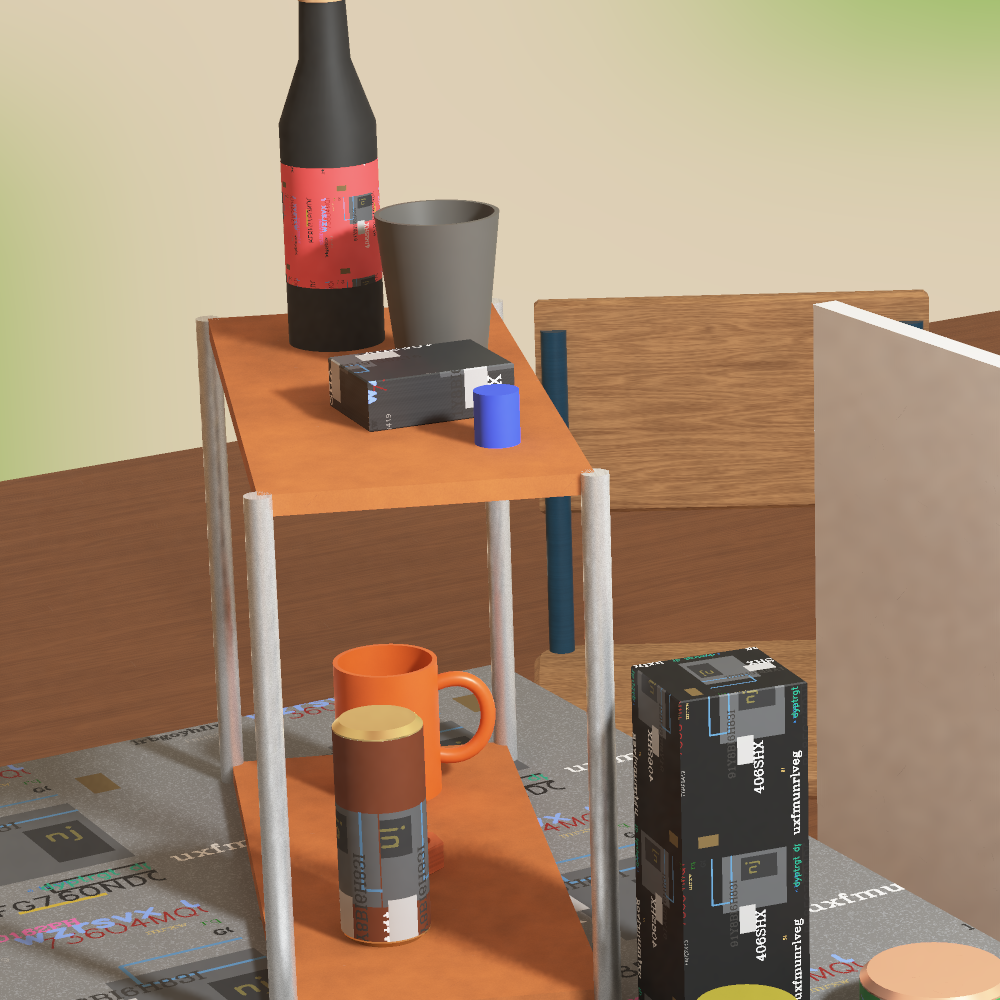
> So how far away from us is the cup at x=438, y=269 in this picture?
roughly 7.3 ft
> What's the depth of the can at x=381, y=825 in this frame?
roughly 7.1 ft
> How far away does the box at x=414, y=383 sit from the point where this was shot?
roughly 7.0 ft
